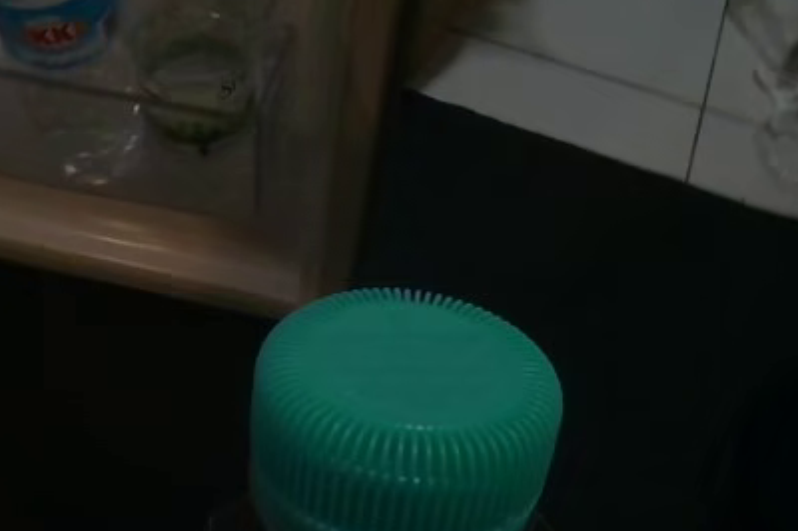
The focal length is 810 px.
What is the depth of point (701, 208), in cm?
89.1
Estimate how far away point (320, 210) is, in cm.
51.6
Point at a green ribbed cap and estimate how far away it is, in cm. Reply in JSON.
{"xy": [407, 408], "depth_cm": 6.8}
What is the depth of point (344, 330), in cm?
7.9
